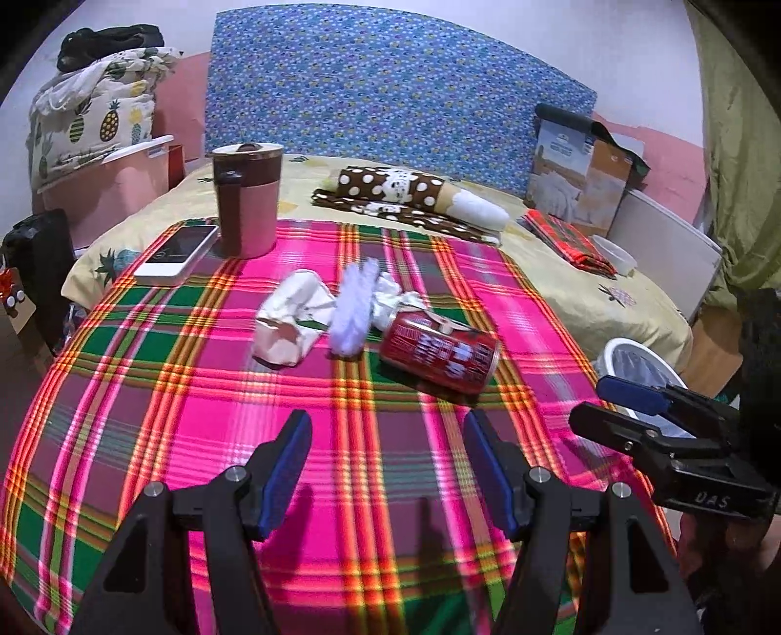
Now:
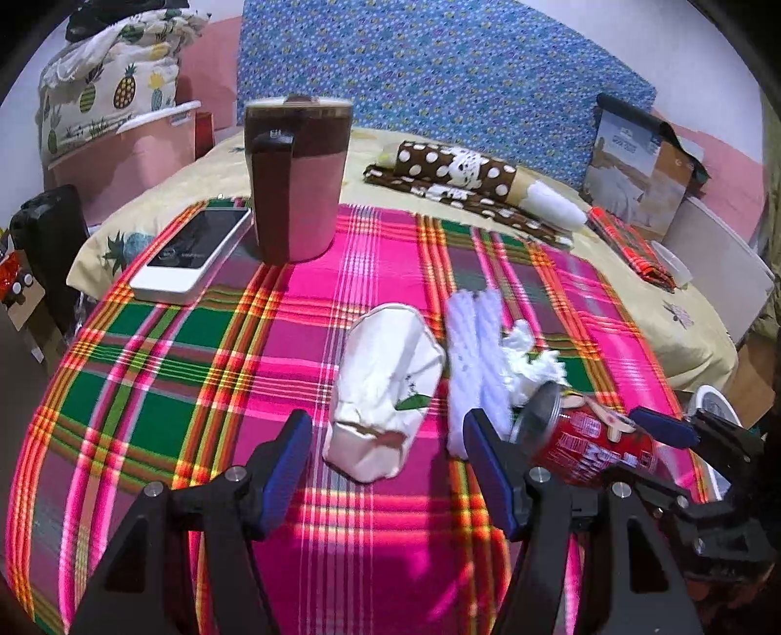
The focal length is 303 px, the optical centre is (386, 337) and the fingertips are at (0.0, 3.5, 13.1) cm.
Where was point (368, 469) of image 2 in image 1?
[276, 354]
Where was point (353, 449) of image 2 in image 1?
[265, 337]
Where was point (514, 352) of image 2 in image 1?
[383, 294]
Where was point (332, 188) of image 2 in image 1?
[271, 207]
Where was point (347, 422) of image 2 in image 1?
[260, 318]
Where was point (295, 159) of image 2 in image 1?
[243, 188]
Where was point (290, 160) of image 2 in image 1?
[240, 189]
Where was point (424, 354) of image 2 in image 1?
[321, 298]
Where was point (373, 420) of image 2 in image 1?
[275, 316]
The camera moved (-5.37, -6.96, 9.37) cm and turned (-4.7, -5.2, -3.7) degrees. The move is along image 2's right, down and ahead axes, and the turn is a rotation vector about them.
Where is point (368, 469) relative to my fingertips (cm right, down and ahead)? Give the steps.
Same point in image 1: (276, 354)
Lens distortion: small
With the camera's turn undone = (276, 354) rotated by (4.7, 5.2, 3.7) degrees = (306, 323)
Disparity in y = 323 - 469 = -146 px
Pixels from centre = 323 - 337 = -14 px
Depth = (focal length * move down - pixels from centre * move ahead) / disparity = (303 * (-6.96) - (-14) * 9.37) / (-146) = (-2108.88 - (-131.18)) / (-146) = -1977.7 / (-146) = 13.5 cm
Right of the camera: about -0.9 cm
Down from the camera: about 6.3 cm
From the fingertips = (right, down, depth) - fingertips = (-0.9, 6.3, 13.5) - (0.0, 3.5, 13.1) = (-0.9, 2.8, 0.4) cm
Between the fingers? no
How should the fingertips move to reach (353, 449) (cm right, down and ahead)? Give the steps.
Same point in image 1: (265, 337)
Lens distortion: small
With the camera's turn undone = (265, 337) rotated by (4.7, 5.2, 3.7) degrees = (296, 306)
Disparity in y = 306 - 449 = -143 px
Pixels from centre = 306 - 337 = -31 px
Depth = (focal length * move down - pixels from centre * move ahead) / disparity = (303 * (-6.96) - (-31) * 9.37) / (-143) = (-2108.88 - (-290.47)) / (-143) = -1818.41 / (-143) = 12.7 cm
Right of the camera: about -1.5 cm
Down from the camera: about 4.9 cm
From the fingertips = (right, down, depth) - fingertips = (-1.5, 4.9, 12.7) - (0.0, 3.5, 13.1) = (-1.5, 1.4, -0.4) cm
Between the fingers? maybe
